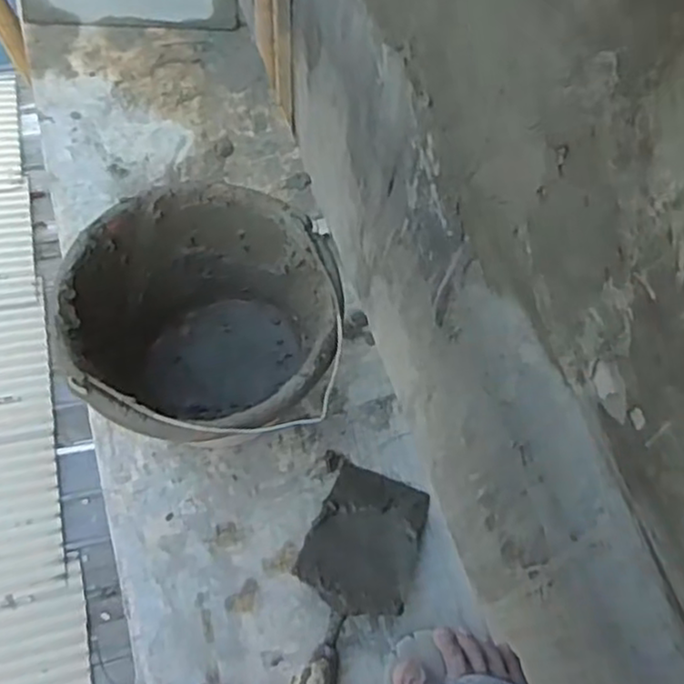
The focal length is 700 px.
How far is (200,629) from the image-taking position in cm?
60.2

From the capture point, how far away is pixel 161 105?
90.5cm

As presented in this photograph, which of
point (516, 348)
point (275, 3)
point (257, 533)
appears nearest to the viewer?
point (257, 533)

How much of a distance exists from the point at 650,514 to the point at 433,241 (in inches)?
20.72

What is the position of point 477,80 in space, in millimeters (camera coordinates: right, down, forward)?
(150, -288, 776)

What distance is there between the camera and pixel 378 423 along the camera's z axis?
2.312 ft

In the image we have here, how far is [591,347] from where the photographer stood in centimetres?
68.1

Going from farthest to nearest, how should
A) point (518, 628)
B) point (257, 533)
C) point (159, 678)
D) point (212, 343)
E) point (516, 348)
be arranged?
point (518, 628)
point (516, 348)
point (212, 343)
point (257, 533)
point (159, 678)

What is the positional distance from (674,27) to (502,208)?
12.85 inches

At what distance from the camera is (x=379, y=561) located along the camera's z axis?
2.004 ft

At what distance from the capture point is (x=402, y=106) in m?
1.03

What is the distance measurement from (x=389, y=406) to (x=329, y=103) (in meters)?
0.91

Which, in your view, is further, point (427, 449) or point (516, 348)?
point (427, 449)

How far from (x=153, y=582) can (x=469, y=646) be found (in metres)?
0.28

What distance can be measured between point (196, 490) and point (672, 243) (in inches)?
18.25

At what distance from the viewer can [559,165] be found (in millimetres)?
666

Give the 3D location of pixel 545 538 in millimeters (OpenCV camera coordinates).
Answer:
(258, 248, 889)

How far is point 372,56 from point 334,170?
1.237 ft

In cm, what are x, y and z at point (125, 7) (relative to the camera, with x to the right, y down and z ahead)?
(-29.9, -46.0, 97.1)

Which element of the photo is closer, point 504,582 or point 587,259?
point 587,259

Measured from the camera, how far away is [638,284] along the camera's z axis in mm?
590

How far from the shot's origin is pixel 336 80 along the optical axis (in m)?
1.35

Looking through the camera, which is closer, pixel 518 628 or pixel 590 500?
pixel 590 500
